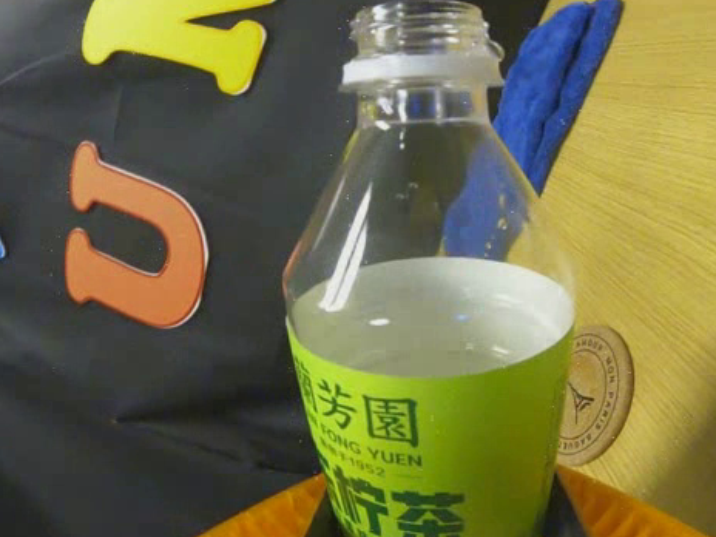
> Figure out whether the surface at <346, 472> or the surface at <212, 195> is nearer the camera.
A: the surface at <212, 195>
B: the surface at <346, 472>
B
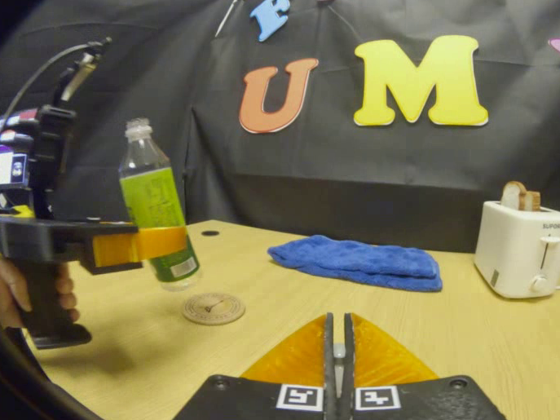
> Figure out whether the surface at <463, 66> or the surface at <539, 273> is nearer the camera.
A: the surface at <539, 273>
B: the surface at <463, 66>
A
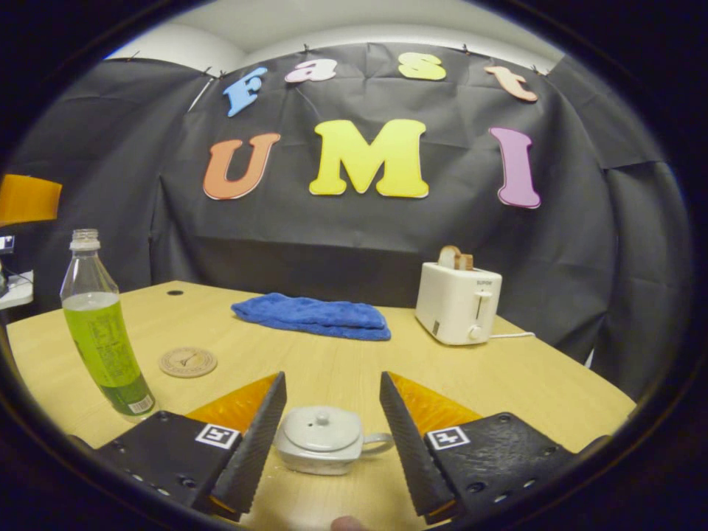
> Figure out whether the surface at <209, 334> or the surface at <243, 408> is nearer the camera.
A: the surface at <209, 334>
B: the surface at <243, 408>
B
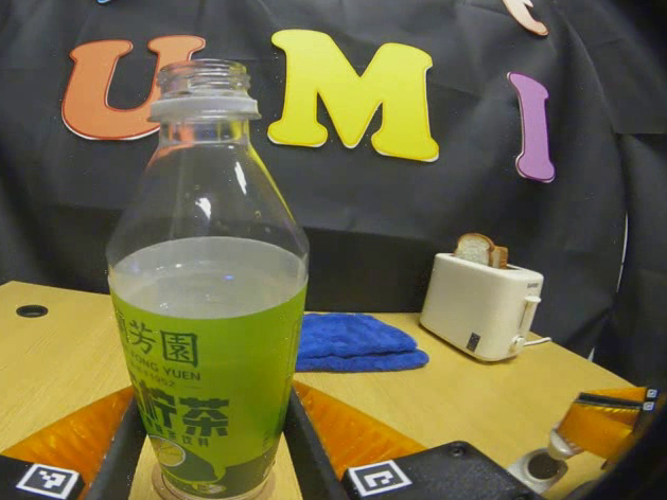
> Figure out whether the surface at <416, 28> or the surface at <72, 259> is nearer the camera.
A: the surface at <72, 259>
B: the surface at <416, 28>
A
